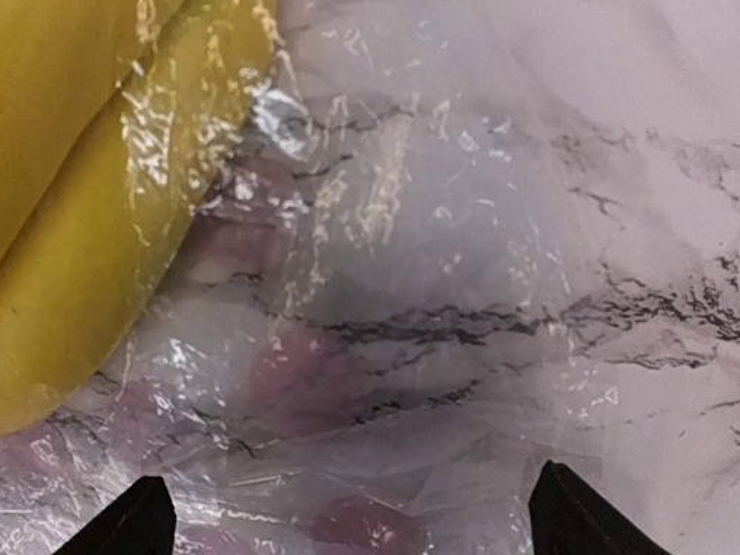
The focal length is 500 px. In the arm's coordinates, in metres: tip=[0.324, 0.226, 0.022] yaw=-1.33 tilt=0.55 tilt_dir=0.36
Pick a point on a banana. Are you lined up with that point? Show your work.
Banana: pixel (86, 261)
Going straight down, the gripper lands at: (357, 479)
Offset right in the picture: about -0.045 m
Offset up in the picture: about 0.048 m
Picture right, in the arm's axes = (cos(yaw), sin(yaw)) = (cos(-1.33), sin(-1.33)) = (0.238, -0.971)
Picture up, in the arm's axes = (-sin(yaw), cos(yaw)) = (0.971, 0.238)
Move = offset right * picture right + offset up * picture up = -0.045 * (0.238, -0.971) + 0.048 * (0.971, 0.238) = (0.036, 0.055) m
Goal = tip + move = (0.324, 0.226) + (0.036, 0.055) = (0.360, 0.281) m
Length of the move = sqrt(0.036^2 + 0.055^2) = 0.066 m
Lined up (within 0.02 m)? 0.066 >= 0.02, so no
